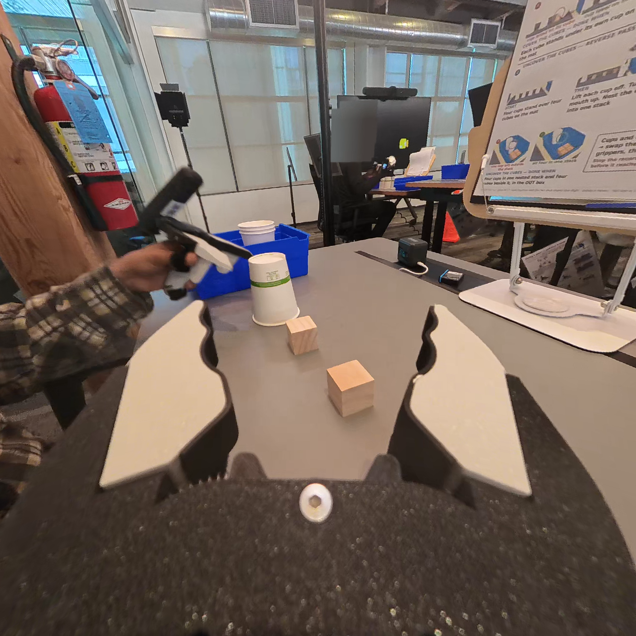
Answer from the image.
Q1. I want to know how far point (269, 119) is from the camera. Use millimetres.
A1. 4604 mm.

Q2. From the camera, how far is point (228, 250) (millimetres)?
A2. 481 mm.

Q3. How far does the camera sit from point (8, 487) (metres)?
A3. 0.270 m.

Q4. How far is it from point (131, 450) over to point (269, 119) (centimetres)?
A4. 576.0 cm.

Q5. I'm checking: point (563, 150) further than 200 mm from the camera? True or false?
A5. True.

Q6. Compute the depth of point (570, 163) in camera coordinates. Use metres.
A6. 0.350 m.

